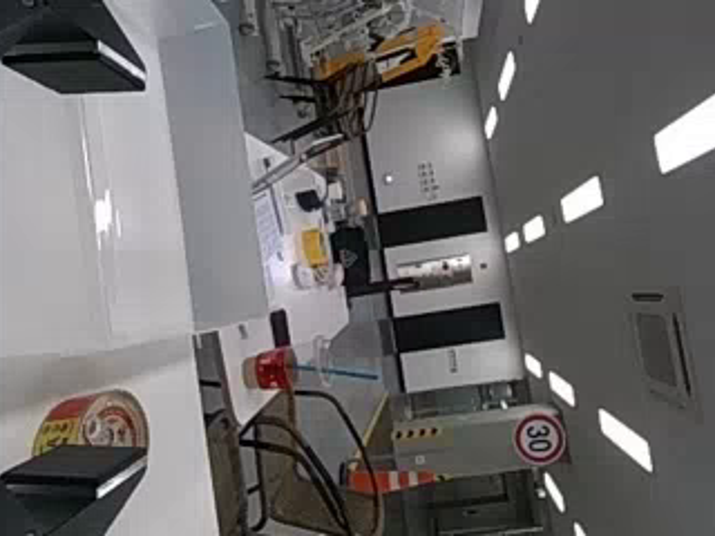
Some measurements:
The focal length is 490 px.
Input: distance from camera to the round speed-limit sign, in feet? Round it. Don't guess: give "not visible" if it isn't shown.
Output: around 14 ft
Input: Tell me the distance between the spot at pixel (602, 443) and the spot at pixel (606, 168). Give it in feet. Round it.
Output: around 10 ft
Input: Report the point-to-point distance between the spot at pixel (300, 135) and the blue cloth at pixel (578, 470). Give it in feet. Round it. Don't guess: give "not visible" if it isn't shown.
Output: not visible
